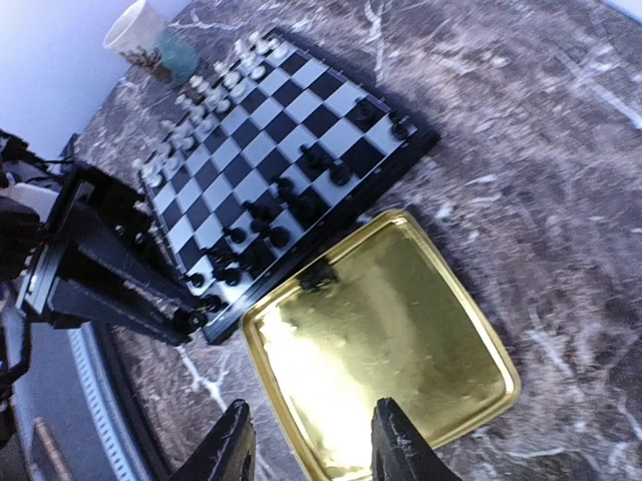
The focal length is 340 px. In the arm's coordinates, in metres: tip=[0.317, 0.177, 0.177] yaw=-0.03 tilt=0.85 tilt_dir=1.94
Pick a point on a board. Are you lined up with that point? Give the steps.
Board: pixel (336, 95)
Going straight down, the gripper lands at: (402, 374)
Gap right in the image ≈ -0.039 m
Gap up in the image ≈ 0.253 m
Image right, in the arm's axes = (cos(yaw), sin(yaw)) = (cos(-0.03), sin(-0.03)) = (1.000, -0.030)
Image up, in the arm's axes = (-sin(yaw), cos(yaw)) = (0.030, 1.000)
Move = gap right × image right + gap up × image up = -0.039 × (1.000, -0.030) + 0.253 × (0.030, 1.000) = (-0.031, 0.254) m
New position = tip + move = (0.317, 0.177) + (-0.031, 0.254) = (0.286, 0.431) m
Length of the move = √((-0.031)² + 0.254²) = 0.256 m
Lined up (within 0.02 m)? 0.256 ≥ 0.02, so no
